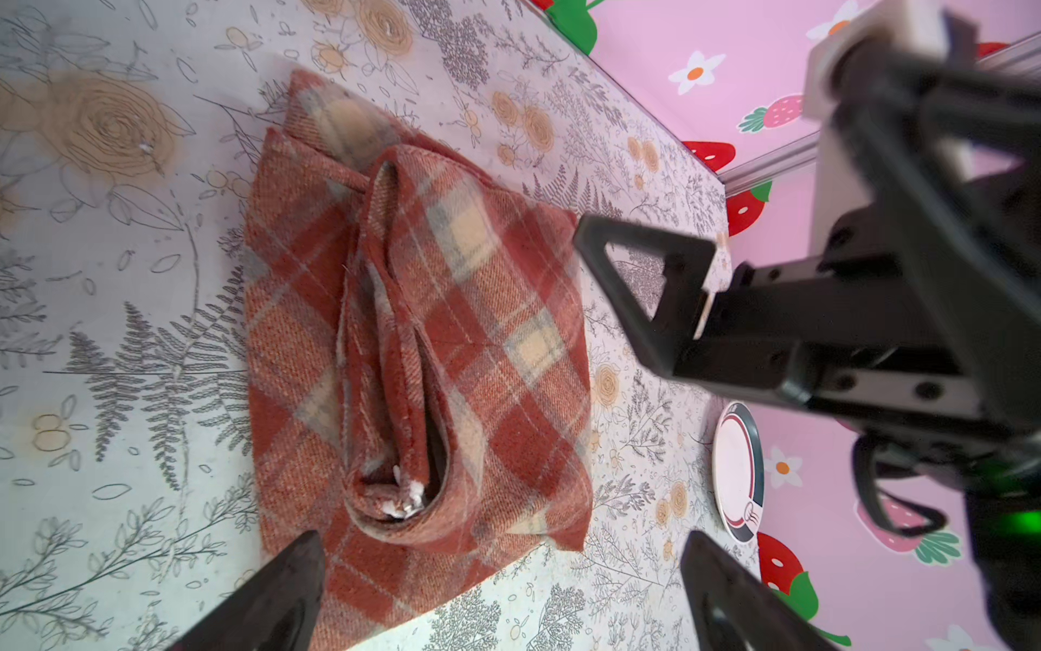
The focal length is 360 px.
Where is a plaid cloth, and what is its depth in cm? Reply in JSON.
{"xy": [421, 367], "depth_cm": 17.9}
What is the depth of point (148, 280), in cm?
16.2
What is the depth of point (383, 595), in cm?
19.3
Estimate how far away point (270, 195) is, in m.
0.18
